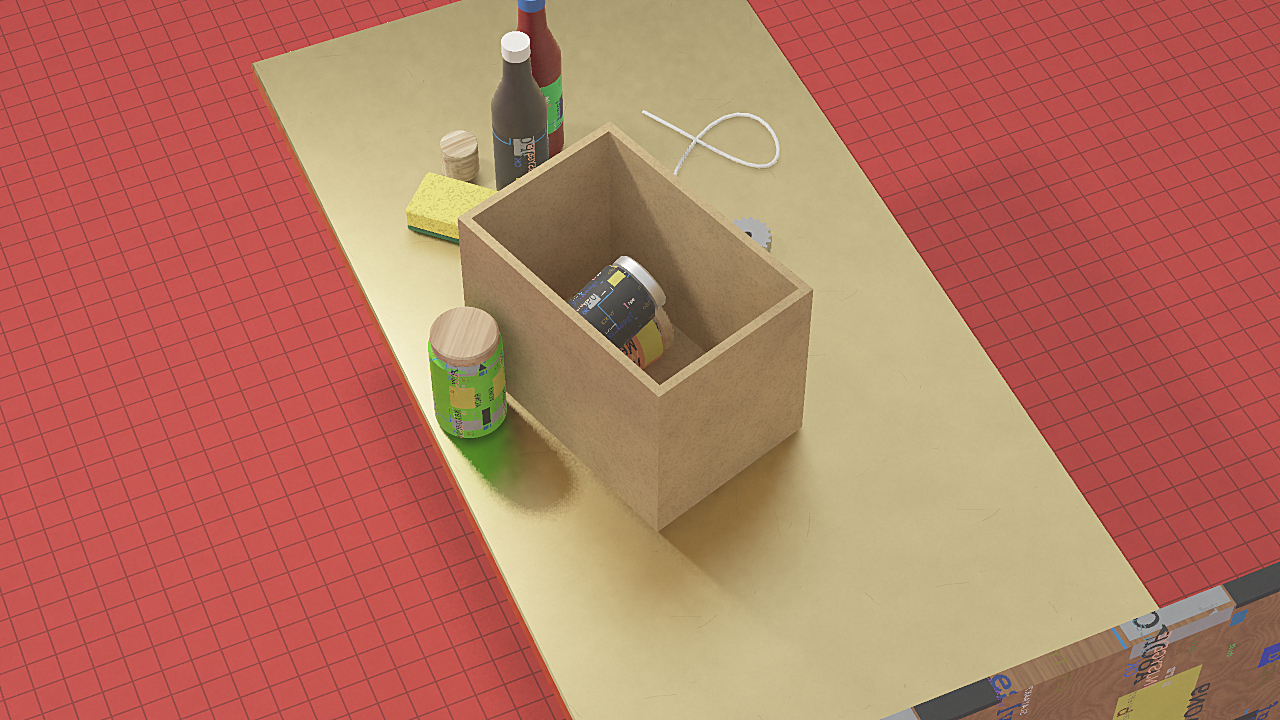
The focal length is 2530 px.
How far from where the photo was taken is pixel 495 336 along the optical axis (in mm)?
2524

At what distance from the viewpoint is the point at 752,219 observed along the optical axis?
2770mm

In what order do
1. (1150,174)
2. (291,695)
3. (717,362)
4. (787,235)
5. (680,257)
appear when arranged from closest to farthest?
(717,362) → (680,257) → (787,235) → (291,695) → (1150,174)

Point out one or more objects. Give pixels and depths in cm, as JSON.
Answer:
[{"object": "jar", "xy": [467, 372], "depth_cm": 252.0}, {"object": "bottle", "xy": [518, 114], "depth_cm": 269.3}]

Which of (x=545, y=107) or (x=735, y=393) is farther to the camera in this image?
(x=545, y=107)

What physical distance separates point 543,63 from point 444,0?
4.178ft

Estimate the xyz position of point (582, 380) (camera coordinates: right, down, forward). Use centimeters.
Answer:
(-5.6, 2.0, 248.1)

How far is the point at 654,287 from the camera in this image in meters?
2.535

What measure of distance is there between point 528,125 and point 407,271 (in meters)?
0.210

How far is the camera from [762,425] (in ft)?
8.377

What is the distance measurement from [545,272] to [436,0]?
1416 mm

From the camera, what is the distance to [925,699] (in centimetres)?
241.5

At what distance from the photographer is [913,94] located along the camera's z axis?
384.8 cm

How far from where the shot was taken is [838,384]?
2654 mm

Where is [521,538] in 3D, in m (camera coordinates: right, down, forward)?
(-0.118, 0.178, 2.532)

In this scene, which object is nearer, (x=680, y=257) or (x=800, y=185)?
(x=680, y=257)

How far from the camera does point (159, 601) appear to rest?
3.275 metres

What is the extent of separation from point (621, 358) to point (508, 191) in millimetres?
242
